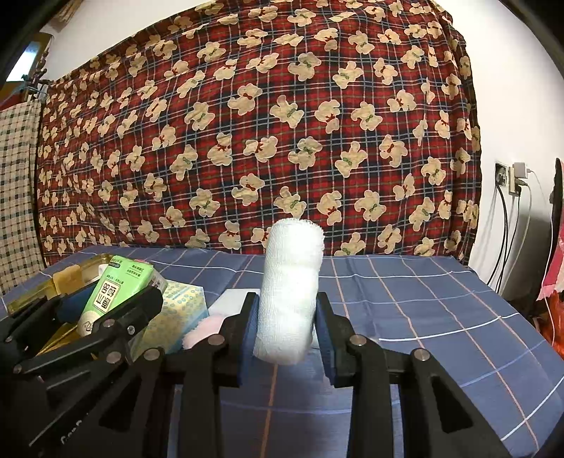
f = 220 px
| the surface at (248, 136) distance from lens | 16.8 inches |
| farthest of the surface at (442, 135) and the white gauze roll at pixel (291, 292) | the surface at (442, 135) |
| the surface at (354, 287) camera depth | 14.2 inches |
| farther from lens, the surface at (332, 60) or the surface at (431, 252) | the surface at (431, 252) |
